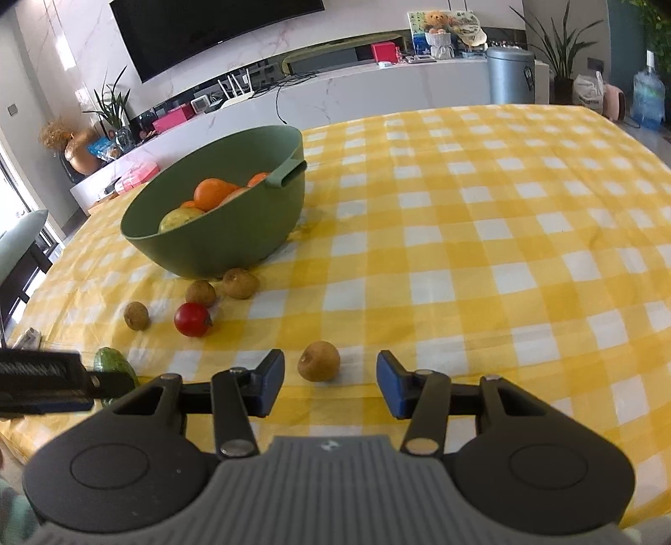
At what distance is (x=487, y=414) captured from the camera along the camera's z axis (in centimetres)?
6.7

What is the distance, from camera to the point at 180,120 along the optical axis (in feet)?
5.30

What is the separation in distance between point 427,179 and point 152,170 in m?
1.92

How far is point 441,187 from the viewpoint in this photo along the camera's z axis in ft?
0.94

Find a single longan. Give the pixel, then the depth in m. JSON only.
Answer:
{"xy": [319, 361], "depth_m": 0.173}

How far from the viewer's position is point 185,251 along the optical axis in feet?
0.71

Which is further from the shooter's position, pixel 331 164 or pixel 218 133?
pixel 218 133

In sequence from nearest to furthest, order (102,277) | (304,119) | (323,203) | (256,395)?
(256,395), (323,203), (102,277), (304,119)

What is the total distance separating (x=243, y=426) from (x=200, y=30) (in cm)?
195.9

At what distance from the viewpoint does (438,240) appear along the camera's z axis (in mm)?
239

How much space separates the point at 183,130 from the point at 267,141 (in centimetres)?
163.0

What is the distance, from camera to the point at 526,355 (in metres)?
0.16

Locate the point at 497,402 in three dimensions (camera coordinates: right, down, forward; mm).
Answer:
(44, 32, 72)

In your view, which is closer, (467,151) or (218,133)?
(467,151)

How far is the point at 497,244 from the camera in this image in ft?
0.72

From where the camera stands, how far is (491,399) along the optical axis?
75 mm

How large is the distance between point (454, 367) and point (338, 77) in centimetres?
157.0

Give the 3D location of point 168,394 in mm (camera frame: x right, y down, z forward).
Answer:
(-46, 32, 76)
